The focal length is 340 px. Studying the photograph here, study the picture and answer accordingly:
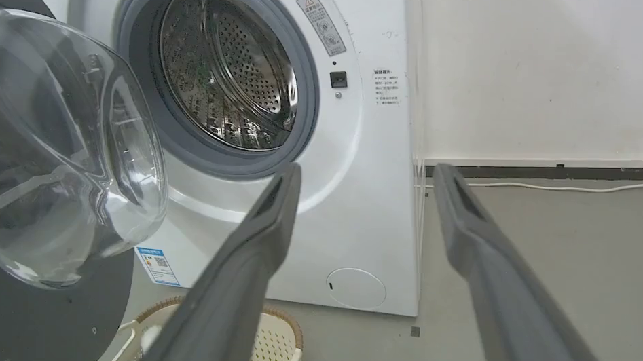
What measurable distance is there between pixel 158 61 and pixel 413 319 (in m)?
0.67

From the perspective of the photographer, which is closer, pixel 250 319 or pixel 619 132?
pixel 250 319

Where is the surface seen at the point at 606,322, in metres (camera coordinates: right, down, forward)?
(0.527, 0.265, 0.553)

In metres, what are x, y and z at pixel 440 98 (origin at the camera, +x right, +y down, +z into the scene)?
(0.334, -0.232, 0.906)

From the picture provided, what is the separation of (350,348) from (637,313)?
1.787 feet

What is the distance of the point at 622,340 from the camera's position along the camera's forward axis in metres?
0.52

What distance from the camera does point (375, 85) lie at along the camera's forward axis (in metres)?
0.43

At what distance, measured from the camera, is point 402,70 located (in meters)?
0.41

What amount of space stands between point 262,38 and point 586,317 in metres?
0.76

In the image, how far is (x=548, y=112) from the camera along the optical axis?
83.1 centimetres

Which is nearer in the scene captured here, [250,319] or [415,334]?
[250,319]

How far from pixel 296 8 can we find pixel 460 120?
2.118 ft

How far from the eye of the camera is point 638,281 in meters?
0.60

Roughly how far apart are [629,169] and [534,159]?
9.96 inches

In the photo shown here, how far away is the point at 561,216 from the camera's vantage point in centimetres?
79.9

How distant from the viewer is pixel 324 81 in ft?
1.54

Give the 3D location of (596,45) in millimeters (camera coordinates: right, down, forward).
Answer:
(663, -330, 727)

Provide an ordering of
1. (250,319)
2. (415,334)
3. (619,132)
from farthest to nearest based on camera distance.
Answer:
(619,132) → (415,334) → (250,319)

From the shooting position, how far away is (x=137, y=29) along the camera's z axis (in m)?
0.55

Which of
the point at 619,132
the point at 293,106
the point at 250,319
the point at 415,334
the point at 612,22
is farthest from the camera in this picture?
the point at 619,132

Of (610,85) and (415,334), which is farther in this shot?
(610,85)

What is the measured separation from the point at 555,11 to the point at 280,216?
3.058 feet

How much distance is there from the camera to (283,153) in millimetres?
549
